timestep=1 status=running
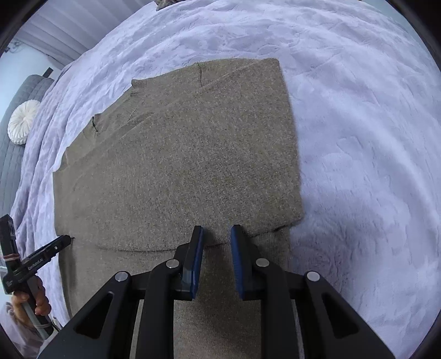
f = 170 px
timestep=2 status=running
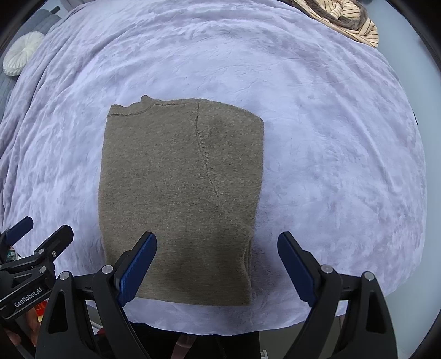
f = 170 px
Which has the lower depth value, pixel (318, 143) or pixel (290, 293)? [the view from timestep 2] Pixel (290, 293)
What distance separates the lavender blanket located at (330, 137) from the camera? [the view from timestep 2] 0.223 metres
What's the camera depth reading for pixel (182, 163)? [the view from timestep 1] 0.139 metres
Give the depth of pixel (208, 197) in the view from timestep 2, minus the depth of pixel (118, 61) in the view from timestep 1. -0.083 metres
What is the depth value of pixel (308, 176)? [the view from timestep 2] 0.215 metres
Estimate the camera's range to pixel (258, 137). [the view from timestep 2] 0.196 metres
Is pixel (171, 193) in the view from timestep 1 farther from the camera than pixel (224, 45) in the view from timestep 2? Nope
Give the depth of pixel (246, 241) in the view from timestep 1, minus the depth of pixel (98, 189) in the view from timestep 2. -0.141 metres
